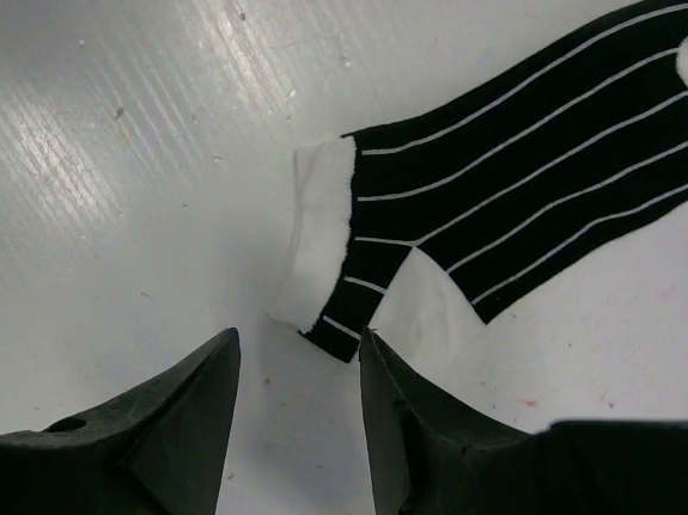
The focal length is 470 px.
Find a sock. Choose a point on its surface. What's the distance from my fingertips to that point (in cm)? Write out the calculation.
Where the fingertips would meet: pixel (297, 342), depth ≈ 14.9 cm
Sock: pixel (561, 155), depth ≈ 17.5 cm
Ahead = object depth - fingertip depth = 17.5 - 14.9 = 2.6 cm
Right of the fingertips ≈ 9.8 cm
Down from the fingertips ≈ -6.7 cm
Distance = sqrt(ahead^2 + right^2 + down^2) = sqrt(2.6^2 + 9.8^2 + (-6.7)^2) = 12.2 cm
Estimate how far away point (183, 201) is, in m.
0.162
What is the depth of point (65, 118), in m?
0.150
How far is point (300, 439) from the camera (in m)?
0.190
